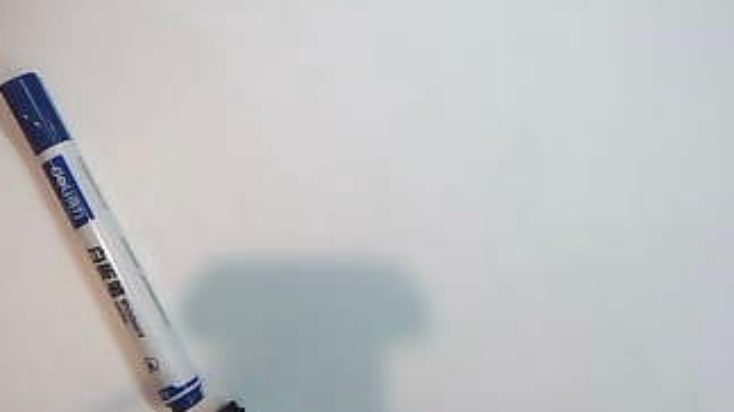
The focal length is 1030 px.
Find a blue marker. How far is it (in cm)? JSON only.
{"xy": [166, 365], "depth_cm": 38.8}
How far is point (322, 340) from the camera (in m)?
0.41
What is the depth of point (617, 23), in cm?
46.4
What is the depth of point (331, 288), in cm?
41.9
